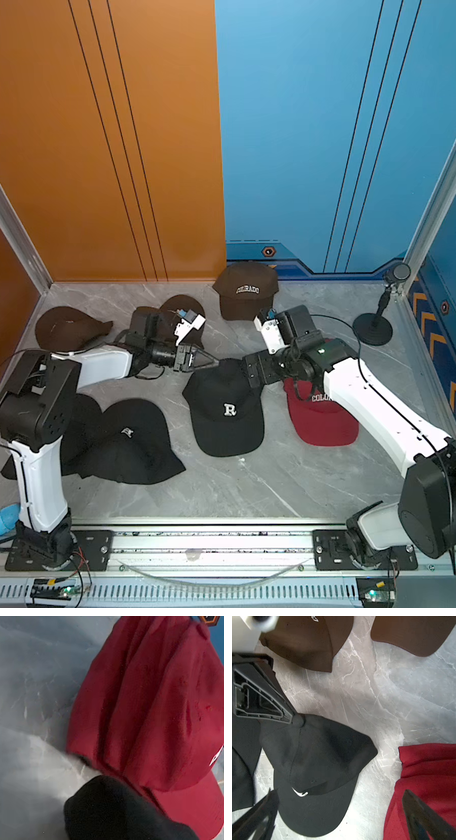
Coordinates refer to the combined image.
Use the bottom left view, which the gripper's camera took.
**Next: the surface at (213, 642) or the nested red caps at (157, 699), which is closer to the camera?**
The nested red caps at (157, 699)

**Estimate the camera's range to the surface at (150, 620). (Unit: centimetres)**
28.7 centimetres

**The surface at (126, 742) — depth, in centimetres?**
27.2 centimetres

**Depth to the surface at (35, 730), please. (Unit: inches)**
10.6 inches

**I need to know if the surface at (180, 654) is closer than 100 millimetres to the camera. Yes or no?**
No

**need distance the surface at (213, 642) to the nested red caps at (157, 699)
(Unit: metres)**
0.438 metres

